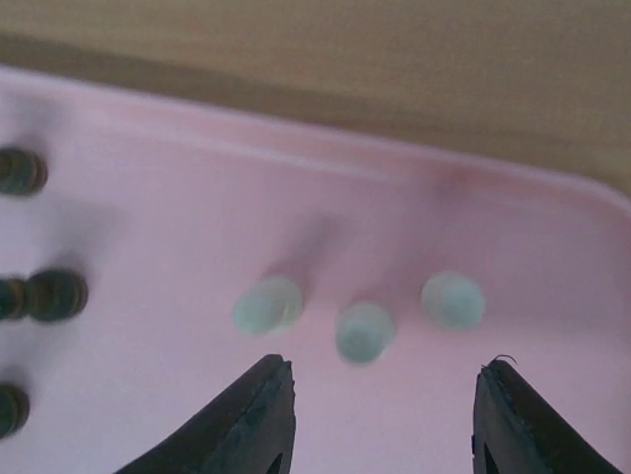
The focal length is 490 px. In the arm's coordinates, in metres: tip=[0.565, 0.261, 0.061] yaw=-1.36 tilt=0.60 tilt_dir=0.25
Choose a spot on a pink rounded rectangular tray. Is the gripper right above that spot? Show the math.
Pink rounded rectangular tray: at (178, 201)
Spot straight below the gripper: (393, 357)
Error right in the image ≈ -0.063 m
Error up in the image ≈ 0.043 m
Image right, in the arm's axes = (cos(yaw), sin(yaw)) = (cos(-1.36), sin(-1.36)) = (0.209, -0.978)
Image up, in the arm's axes = (-sin(yaw), cos(yaw)) = (0.978, 0.209)
Move = error right × image right + error up × image up = -0.063 × (0.209, -0.978) + 0.043 × (0.978, 0.209) = (0.029, 0.071) m
Goal = tip + move = (0.565, 0.261) + (0.029, 0.071) = (0.594, 0.332) m
Distance to move = √(0.029² + 0.071²) = 0.077 m
Lined up (within 0.02 m)? 0.077 ≥ 0.02, so no
